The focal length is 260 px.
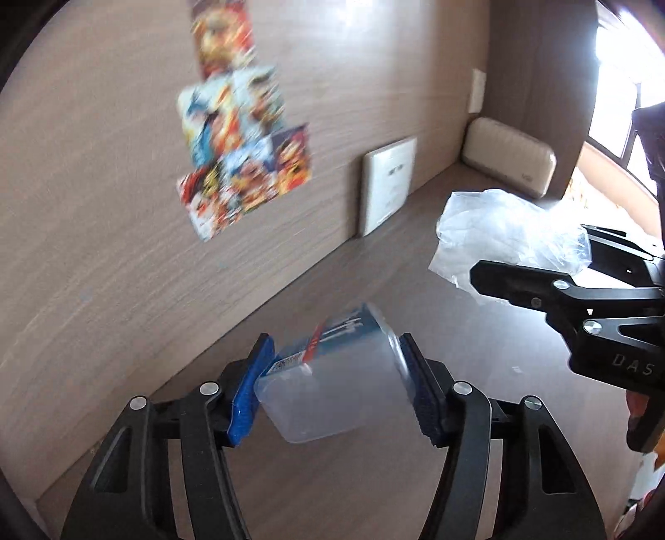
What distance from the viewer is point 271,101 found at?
10.8 centimetres

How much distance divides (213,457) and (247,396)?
3.2 cm

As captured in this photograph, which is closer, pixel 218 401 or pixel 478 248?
pixel 218 401

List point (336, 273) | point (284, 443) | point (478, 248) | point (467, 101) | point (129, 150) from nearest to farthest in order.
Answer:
point (129, 150) → point (478, 248) → point (284, 443) → point (336, 273) → point (467, 101)

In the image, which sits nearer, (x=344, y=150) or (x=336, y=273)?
(x=344, y=150)

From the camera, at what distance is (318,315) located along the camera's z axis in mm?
189

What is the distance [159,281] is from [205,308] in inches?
1.62

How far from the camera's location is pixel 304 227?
186mm

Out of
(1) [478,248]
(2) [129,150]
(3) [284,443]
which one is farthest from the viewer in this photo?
(3) [284,443]

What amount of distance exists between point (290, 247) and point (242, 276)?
0.043m

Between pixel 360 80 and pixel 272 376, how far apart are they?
186 mm

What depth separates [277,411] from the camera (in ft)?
0.263

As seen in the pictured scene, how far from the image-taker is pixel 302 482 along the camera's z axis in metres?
0.111

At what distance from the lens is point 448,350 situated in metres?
0.166

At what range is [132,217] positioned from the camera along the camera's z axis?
8.6 centimetres

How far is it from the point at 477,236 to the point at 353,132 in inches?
4.76

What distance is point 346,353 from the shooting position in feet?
0.275

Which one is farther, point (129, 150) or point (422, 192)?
point (422, 192)

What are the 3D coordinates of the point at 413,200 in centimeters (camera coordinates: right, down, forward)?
(10.0, -9.6, 29.6)

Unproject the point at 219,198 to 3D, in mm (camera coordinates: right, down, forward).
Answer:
(-59, -41, 120)

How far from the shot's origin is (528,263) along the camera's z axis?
89 millimetres

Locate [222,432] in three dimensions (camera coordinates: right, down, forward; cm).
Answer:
(-3.2, 4.6, 6.0)

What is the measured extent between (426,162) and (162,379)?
1.182 ft
